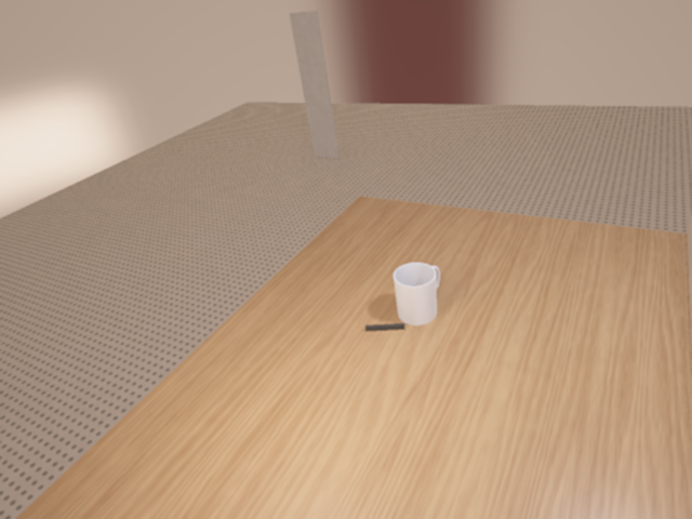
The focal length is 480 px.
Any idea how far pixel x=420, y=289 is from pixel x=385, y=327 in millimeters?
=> 126 mm.
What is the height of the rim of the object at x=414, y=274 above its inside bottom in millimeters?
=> 109 mm.
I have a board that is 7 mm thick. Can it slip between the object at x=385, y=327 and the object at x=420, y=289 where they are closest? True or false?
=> True.
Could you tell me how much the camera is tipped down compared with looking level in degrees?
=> 32 degrees.
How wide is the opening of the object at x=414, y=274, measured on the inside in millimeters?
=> 91 mm.
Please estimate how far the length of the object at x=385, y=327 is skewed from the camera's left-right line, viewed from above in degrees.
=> 4 degrees.
